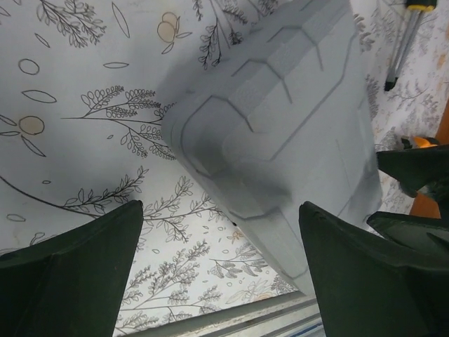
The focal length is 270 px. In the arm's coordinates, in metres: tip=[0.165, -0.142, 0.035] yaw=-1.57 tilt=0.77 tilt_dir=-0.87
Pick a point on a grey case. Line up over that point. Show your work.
Grey case: pixel (270, 130)
Spot straight below the gripper: (219, 206)
Error right in the image ~ 0.015 m
Error up in the image ~ 0.044 m
Image right, in the arm's axes = (cos(yaw), sin(yaw)) = (cos(-1.57), sin(-1.57)) = (0.001, -1.000)
Image up, in the arm's axes = (-sin(yaw), cos(yaw)) = (1.000, 0.001)
Move = error right * image right + error up * image up = 0.015 * (0.001, -1.000) + 0.044 * (1.000, 0.001) = (0.044, -0.015) m
Target = tip + move = (0.165, -0.142) + (0.044, -0.015) = (0.209, -0.157) m
Distance to move = sqrt(0.044**2 + (-0.015)**2) = 0.046 m
Lined up already (within 0.02 m)? 0.046 >= 0.02, so no
